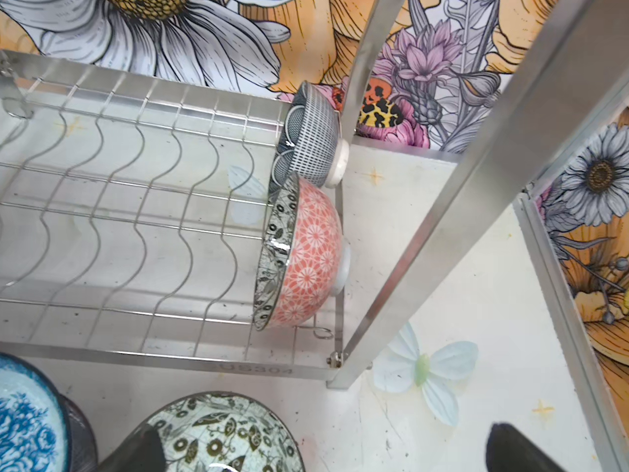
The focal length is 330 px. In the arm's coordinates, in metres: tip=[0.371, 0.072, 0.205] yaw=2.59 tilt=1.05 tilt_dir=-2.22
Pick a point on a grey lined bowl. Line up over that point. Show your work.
Grey lined bowl: pixel (311, 135)
Going straight down, the gripper lands at: (286, 465)
Error right in the image ≈ 0.005 m
Error up in the image ≈ 0.221 m
Image right, in the arm's axes = (cos(yaw), sin(yaw)) = (cos(2.59), sin(2.59)) = (-0.852, 0.524)
Image up, in the arm's axes = (-sin(yaw), cos(yaw)) = (-0.524, -0.852)
Move = error right × image right + error up × image up = 0.005 × (-0.852, 0.524) + 0.221 × (-0.524, -0.852) = (-0.120, -0.186) m
New position = tip + move = (0.371, 0.072) + (-0.120, -0.186) = (0.251, -0.114) m
Length of the move = √((-0.120)² + (-0.186)²) = 0.221 m
Already lined up (within 0.02 m)? 0.221 ≥ 0.02, so no
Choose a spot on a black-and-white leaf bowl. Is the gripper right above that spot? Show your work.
Black-and-white leaf bowl: pixel (230, 469)
Going straight down, the gripper lands at: (286, 465)
Error right in the image ≈ -0.037 m
Error up in the image ≈ -0.001 m
Image right, in the arm's axes = (cos(yaw), sin(yaw)) = (cos(2.59), sin(2.59)) = (-0.852, 0.524)
Image up, in the arm's axes = (-sin(yaw), cos(yaw)) = (-0.524, -0.852)
Move = error right × image right + error up × image up = -0.037 × (-0.852, 0.524) + (-0.001) × (-0.524, -0.852) = (0.032, -0.019) m
New position = tip + move = (0.371, 0.072) + (0.032, -0.019) = (0.403, 0.053) m
Length of the move = √(0.032² + (-0.019)²) = 0.037 m
Lined up (within 0.02 m)? 0.037 ≥ 0.02, so no
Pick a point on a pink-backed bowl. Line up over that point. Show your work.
Pink-backed bowl: pixel (306, 258)
Going straight down, the gripper lands at: (286, 465)
Error right in the image ≈ 0.002 m
Error up in the image ≈ 0.103 m
Image right, in the arm's axes = (cos(yaw), sin(yaw)) = (cos(2.59), sin(2.59)) = (-0.852, 0.524)
Image up, in the arm's axes = (-sin(yaw), cos(yaw)) = (-0.524, -0.852)
Move = error right × image right + error up × image up = 0.002 × (-0.852, 0.524) + 0.103 × (-0.524, -0.852) = (-0.056, -0.087) m
New position = tip + move = (0.371, 0.072) + (-0.056, -0.087) = (0.315, -0.015) m
Length of the move = √((-0.056)² + (-0.087)²) = 0.103 m
Already lined up (within 0.02 m)? 0.103 ≥ 0.02, so no
